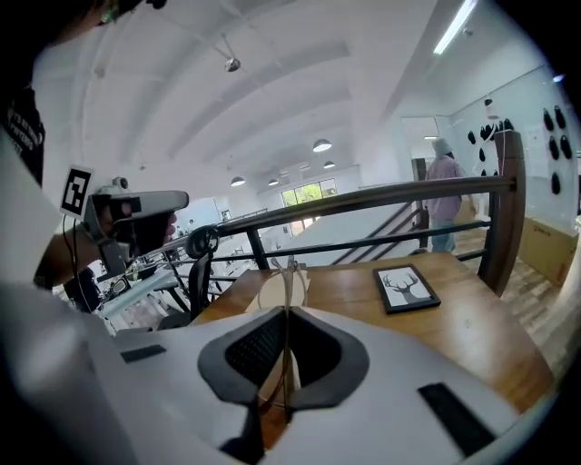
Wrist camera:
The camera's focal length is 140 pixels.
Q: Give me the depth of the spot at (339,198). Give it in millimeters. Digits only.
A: 548
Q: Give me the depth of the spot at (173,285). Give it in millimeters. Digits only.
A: 857
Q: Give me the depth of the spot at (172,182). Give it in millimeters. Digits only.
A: 3727
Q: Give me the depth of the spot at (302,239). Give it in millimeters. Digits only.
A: 2267
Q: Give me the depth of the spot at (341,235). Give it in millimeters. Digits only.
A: 2022
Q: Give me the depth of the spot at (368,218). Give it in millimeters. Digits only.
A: 1833
